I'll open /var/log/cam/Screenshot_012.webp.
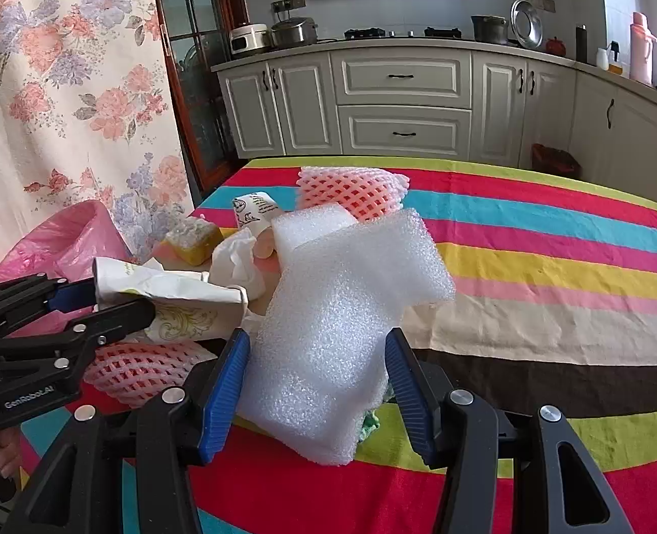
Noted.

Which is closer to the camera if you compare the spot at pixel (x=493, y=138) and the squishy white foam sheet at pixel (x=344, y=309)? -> the squishy white foam sheet at pixel (x=344, y=309)
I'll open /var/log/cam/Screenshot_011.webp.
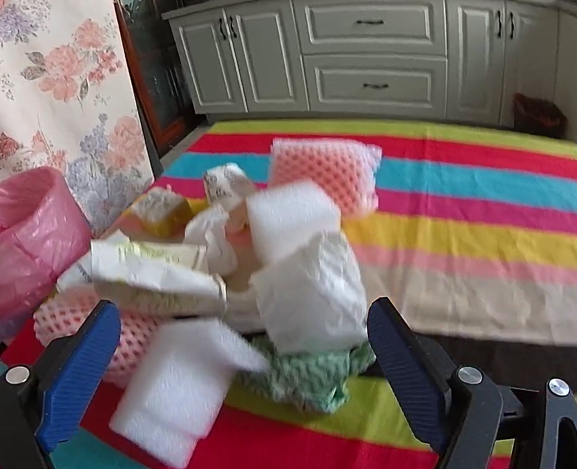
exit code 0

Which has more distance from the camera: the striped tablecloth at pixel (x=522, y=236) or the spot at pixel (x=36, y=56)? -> The spot at pixel (x=36, y=56) is further.
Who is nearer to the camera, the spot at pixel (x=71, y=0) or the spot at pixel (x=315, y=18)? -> That's the spot at pixel (x=71, y=0).
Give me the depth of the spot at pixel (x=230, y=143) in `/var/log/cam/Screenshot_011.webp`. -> 20.3 inches.
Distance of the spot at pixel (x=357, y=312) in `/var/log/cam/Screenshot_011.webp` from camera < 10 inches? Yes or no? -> Yes
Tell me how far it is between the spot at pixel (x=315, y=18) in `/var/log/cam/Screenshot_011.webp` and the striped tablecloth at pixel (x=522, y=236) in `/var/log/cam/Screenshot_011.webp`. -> Roughly 61.4 inches.
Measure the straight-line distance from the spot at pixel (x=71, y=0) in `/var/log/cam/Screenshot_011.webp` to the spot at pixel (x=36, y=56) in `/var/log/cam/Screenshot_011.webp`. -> ~5.6 inches
